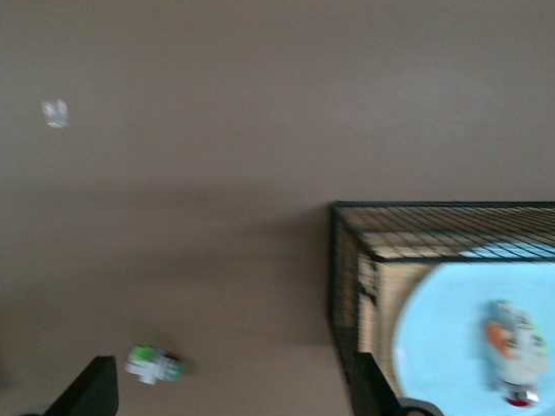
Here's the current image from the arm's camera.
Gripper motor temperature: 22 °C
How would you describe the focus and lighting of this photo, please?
Slightly blurry and rather dim
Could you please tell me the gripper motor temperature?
The gripper motor temperature is 22 °C.
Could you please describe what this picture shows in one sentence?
A robot's gripper is above a plain brownish-grey surface with a couple of small objects on it, next to a black wire basket holding a light blue round plate with a small crumpled item on top.
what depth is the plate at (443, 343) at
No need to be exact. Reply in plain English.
The photo places the plate at (443, 343) at a depth of 14 inches.
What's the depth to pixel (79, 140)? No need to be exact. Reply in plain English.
In this image, the depth of pixel (79, 140) is roughly 19 inches.
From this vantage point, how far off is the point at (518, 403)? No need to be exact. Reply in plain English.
In this image, the depth of the point at (518, 403) is roughly 14 inches.
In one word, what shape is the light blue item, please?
Round
